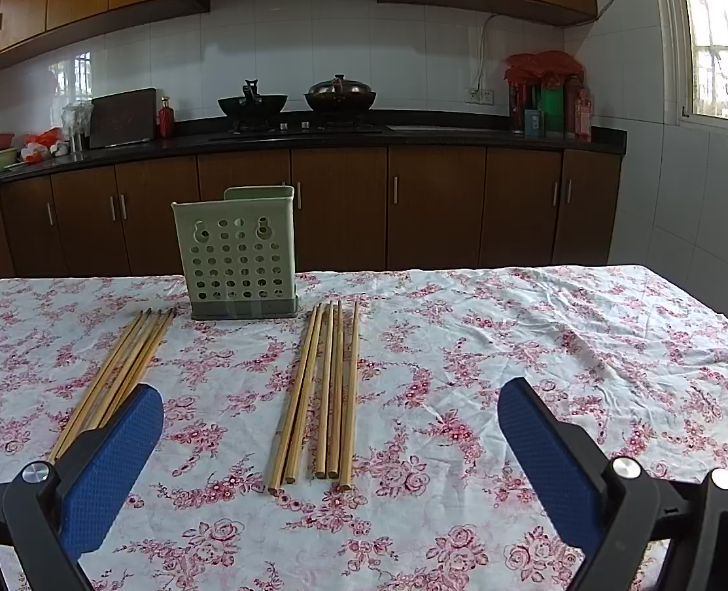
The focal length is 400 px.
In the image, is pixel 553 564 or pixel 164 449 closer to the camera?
pixel 553 564

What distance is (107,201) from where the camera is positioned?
144.4cm

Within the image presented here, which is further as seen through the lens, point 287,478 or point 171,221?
point 171,221

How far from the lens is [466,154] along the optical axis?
1533 millimetres

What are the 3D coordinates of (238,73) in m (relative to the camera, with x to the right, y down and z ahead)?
(-0.635, -1.144, 1.786)

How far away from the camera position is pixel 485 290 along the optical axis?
0.546 meters

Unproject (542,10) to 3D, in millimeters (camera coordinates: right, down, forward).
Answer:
(969, -1446, 1555)

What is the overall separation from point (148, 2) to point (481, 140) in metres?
1.628

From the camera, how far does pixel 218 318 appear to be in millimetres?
456

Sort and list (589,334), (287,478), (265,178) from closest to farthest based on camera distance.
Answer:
1. (287,478)
2. (589,334)
3. (265,178)

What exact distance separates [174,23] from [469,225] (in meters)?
1.848

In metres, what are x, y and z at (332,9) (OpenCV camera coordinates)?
(-0.135, -1.464, 1.694)

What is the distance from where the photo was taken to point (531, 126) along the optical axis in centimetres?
178.1

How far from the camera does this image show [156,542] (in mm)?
193

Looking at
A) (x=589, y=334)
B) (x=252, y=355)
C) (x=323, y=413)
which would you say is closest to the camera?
(x=323, y=413)

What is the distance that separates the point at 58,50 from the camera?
153.8 cm

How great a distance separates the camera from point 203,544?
19.9 centimetres

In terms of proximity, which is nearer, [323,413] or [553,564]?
[553,564]

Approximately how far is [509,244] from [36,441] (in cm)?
177.5

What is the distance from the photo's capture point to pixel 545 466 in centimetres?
8.4

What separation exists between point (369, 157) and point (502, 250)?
2.370 feet

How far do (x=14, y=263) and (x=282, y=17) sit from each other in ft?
6.261

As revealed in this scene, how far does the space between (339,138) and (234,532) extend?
1.460 metres
